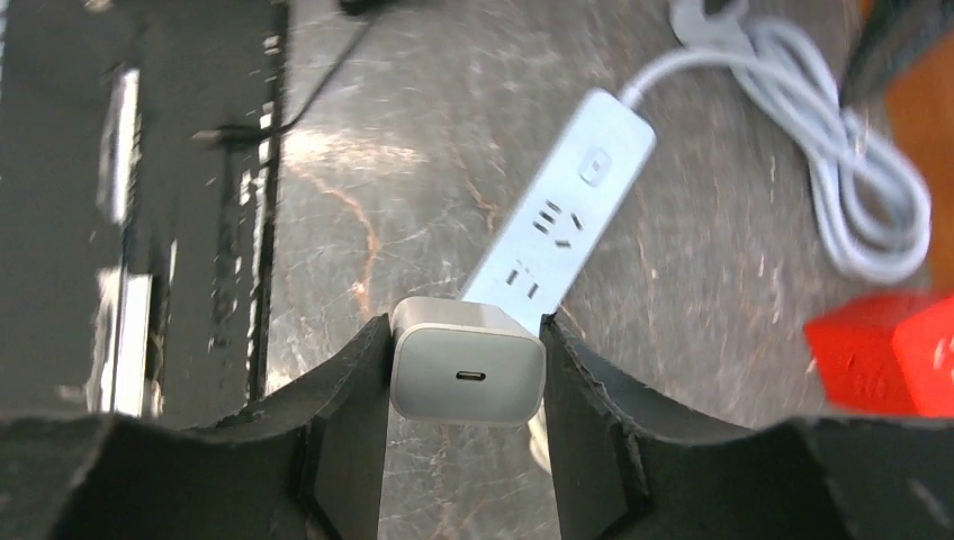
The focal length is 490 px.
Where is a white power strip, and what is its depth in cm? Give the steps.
Location: (538, 253)
Opposite edges: (526, 191), (599, 237)
Apparent span = √((599 − 526)² + (237 − 191)²) = 86 px
Physical span ≈ 4.4 cm
Distance from the camera = focal length × physical span ÷ apparent span = 490 × 4.4 ÷ 86 = 25.1 cm
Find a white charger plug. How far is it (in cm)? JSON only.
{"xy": [468, 371], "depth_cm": 12.9}
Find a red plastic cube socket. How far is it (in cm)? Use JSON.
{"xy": [882, 340], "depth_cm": 25.9}
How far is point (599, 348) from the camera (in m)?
0.28
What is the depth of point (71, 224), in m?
0.22
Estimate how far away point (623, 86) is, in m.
0.28
